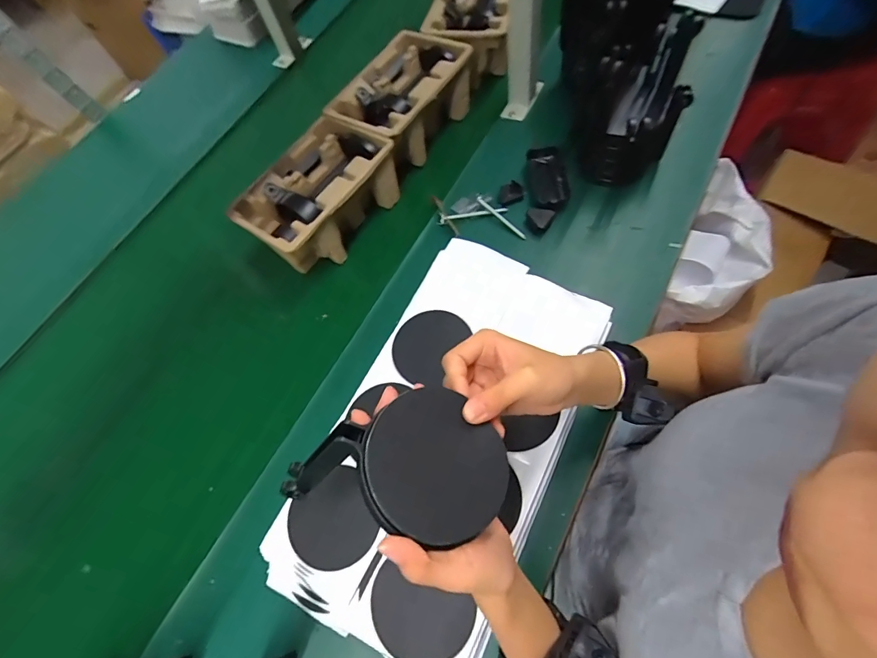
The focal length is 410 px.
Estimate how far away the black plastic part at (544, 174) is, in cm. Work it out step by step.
Edge pixels: (542, 147), (556, 210)
Actual span ≈ 9.7 cm
Apparent span = sqrt((556 - 542)^2 + (210 - 147)^2) = 65 px
Depth = focal length * actual span / apparent span = 410 * 9.7 / 65 = 61.2 cm
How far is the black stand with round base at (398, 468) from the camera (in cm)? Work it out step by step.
Edge pixels: (329, 435), (504, 500)
Actual span ≈ 12.9 cm
Apparent span = sqrt((504 - 329)^2 + (500 - 435)^2) = 187 px
Depth = focal length * actual span / apparent span = 410 * 12.9 / 187 = 28.3 cm
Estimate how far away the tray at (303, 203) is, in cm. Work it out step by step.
Edge pixels: (388, 138), (282, 258)
Actual span ≈ 24.2 cm
Apparent span = sqrt((388 - 282)^2 + (258 - 138)^2) = 160 px
Depth = focal length * actual span / apparent span = 410 * 24.2 / 160 = 62.0 cm
